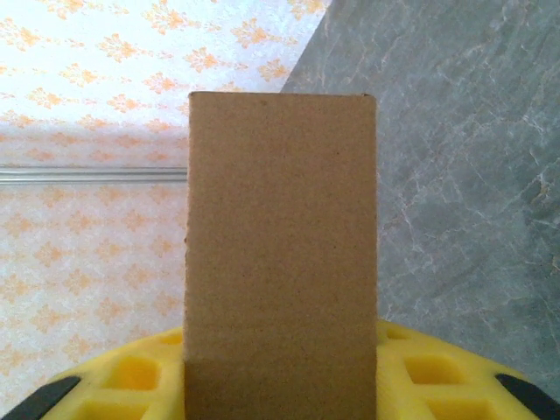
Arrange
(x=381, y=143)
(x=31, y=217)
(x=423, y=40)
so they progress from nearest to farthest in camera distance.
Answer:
(x=423, y=40) → (x=381, y=143) → (x=31, y=217)

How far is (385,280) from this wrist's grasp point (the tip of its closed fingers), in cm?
32.8

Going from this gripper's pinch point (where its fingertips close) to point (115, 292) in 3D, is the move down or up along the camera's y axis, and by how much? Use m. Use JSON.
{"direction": "down", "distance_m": 0.166}

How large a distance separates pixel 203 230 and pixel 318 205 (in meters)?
0.026

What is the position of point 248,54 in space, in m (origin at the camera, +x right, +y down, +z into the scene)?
(-0.057, -0.250, 0.560)

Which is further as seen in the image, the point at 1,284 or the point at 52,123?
the point at 1,284

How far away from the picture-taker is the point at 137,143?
776 mm

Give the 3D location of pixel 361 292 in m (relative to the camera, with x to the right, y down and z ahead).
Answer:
(0.017, 0.019, 0.075)

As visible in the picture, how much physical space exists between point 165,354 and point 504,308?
0.279 metres

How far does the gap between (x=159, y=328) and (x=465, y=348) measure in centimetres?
70.2

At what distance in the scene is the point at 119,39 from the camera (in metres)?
0.492

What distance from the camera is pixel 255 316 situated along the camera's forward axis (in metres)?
0.074

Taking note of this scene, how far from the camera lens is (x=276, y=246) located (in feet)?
0.244

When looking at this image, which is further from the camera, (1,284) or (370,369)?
(1,284)

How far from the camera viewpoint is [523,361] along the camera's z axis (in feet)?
0.826

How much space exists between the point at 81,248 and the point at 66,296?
11.2cm

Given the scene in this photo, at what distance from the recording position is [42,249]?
2.541 ft

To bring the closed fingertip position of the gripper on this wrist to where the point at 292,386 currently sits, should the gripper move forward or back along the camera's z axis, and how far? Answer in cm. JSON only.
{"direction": "back", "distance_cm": 1.8}

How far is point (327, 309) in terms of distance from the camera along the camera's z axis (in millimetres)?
75

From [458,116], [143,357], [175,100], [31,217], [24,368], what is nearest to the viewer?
[143,357]

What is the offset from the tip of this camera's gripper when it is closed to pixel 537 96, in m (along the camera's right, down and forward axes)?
(0.177, -0.112, 0.143)

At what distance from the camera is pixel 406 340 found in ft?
0.252

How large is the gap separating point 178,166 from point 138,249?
240mm

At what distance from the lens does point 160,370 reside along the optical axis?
0.068 meters

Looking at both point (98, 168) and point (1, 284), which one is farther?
point (98, 168)

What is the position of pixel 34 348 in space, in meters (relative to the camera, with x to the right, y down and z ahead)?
(-0.524, 0.298, 0.714)

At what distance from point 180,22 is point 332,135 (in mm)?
498
